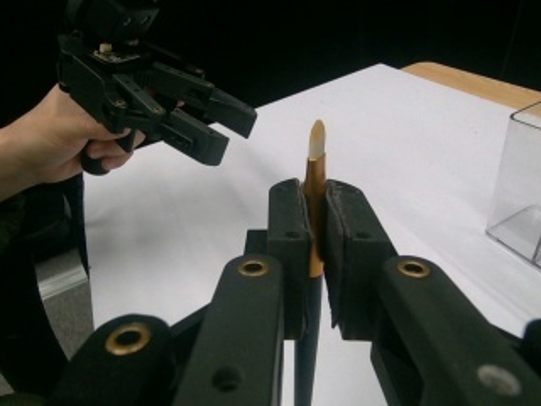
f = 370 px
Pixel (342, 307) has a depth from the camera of 8.2 centimeters.
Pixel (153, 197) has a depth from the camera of 41.8 centimeters.
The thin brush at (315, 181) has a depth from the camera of 10.4 centimeters.
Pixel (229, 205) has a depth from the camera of 38.0 centimeters.
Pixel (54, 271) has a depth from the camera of 137.7 centimeters.
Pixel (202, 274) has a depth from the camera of 31.1 centimeters.
